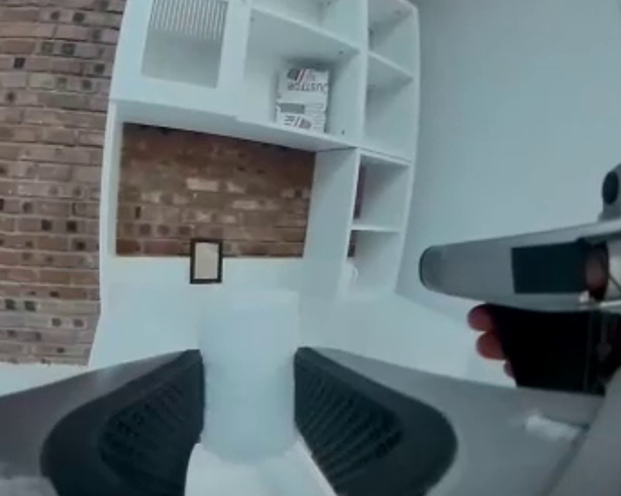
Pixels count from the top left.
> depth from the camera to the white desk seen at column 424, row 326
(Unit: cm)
~81.3 centimeters
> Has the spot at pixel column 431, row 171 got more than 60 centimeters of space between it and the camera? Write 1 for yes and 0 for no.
1
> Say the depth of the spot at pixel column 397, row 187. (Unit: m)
~1.026 meters
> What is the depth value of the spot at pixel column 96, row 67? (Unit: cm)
~54.9 centimeters
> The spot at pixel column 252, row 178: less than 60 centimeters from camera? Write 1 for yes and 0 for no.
0
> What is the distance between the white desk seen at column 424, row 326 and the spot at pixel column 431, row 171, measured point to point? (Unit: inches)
~29.5 inches
